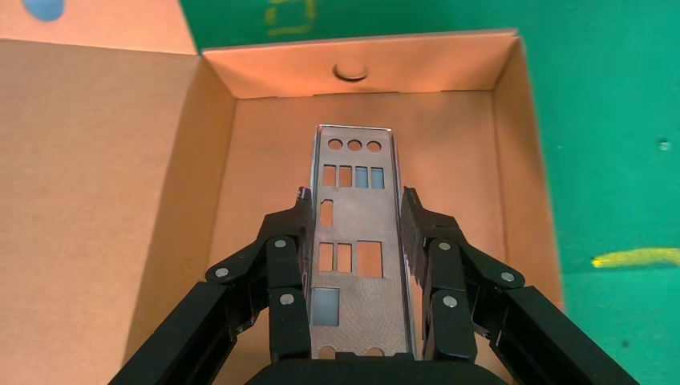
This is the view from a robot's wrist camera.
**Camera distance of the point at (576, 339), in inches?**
~3.4 inches

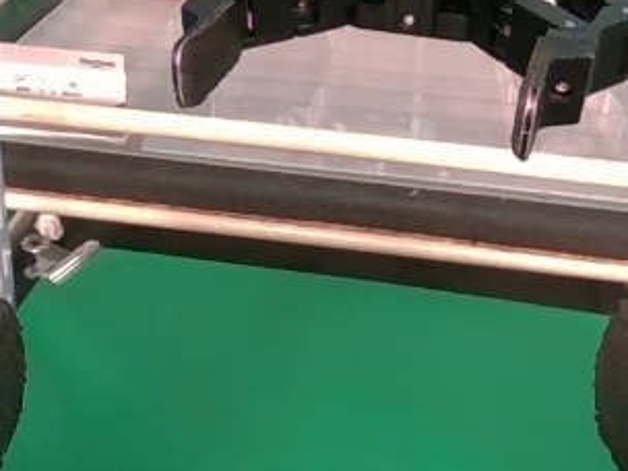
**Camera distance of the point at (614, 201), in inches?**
~38.8 inches

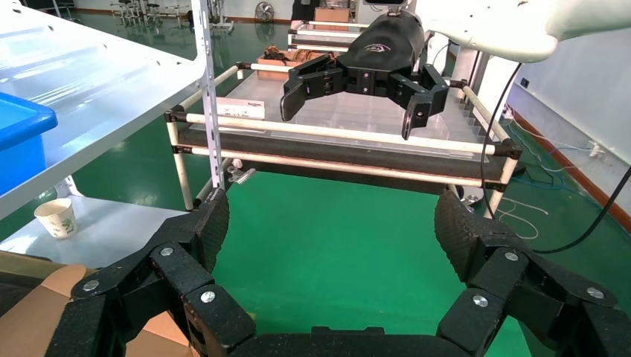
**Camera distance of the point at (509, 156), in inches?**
~36.2 inches

